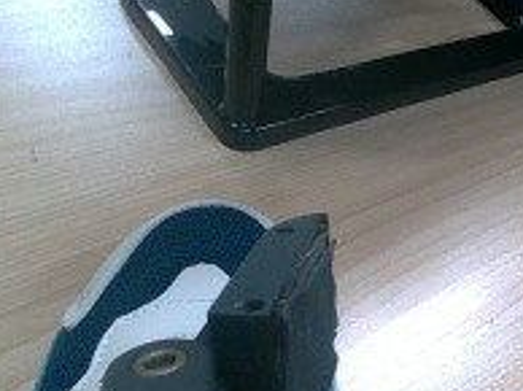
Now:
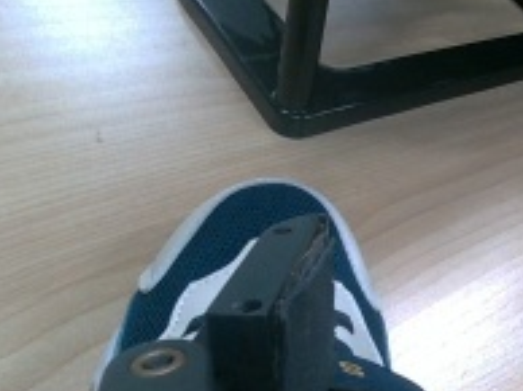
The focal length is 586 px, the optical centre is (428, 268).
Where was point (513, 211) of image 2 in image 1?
[475, 221]
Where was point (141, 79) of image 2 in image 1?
[81, 93]
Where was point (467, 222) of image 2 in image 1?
[427, 234]
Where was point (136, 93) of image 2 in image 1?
[75, 108]
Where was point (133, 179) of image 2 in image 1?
[71, 200]
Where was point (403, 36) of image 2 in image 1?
[361, 40]
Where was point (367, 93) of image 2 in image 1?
[322, 102]
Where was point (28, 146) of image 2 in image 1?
out of view
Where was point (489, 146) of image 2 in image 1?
[450, 154]
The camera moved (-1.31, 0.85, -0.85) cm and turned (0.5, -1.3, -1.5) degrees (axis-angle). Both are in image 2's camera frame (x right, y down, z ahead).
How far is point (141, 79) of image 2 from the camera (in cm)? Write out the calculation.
Match in image 1: (81, 93)
Lens distortion: small
With the camera's turn undone = (81, 93) rotated by (-0.5, 1.3, 1.5) degrees = (104, 92)
Shift in x = 104 - 141 = -37 px
Pixels from centre = 104 - 428 = -324 px
Depth = (focal length * move right - pixels from centre * move ahead) / shift = (586 * (-1.31) - (-324) * (-0.85)) / (-37) = (-767.66 - 275.4) / (-37) = -1043.06 / (-37) = 28.2 cm
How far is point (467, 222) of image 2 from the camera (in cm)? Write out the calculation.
Match in image 1: (427, 234)
Lens distortion: small
With the camera's turn undone = (427, 234) rotated by (-0.5, 1.3, 1.5) degrees = (441, 239)
Shift in x = 441 - 467 = -26 px
Pixels from centre = 441 - 428 = 13 px
Depth = (focal length * move right - pixels from centre * move ahead) / shift = (586 * (-1.31) - 13 * (-0.85)) / (-26) = (-767.66 - (-11.05)) / (-26) = -756.61 / (-26) = 29.1 cm
